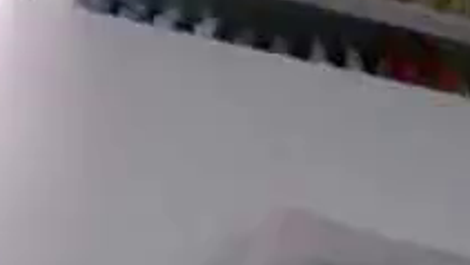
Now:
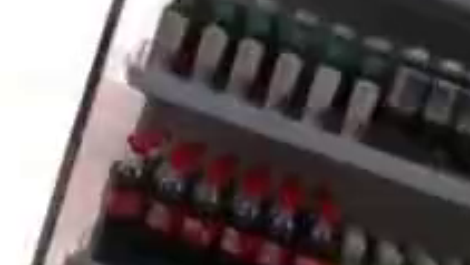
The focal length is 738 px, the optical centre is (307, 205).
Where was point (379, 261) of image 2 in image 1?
out of view
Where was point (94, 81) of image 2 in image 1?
out of view
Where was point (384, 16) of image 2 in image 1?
out of view
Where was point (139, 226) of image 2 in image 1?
out of view
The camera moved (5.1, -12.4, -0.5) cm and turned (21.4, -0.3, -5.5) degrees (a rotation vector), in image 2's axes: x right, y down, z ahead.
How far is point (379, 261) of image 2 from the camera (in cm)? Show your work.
In image 1: out of view, so can't triangulate
Estimated depth ≈ 134.7 cm
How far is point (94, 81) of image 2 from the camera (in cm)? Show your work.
In image 1: out of view, so can't triangulate
Estimated depth ≈ 119.9 cm
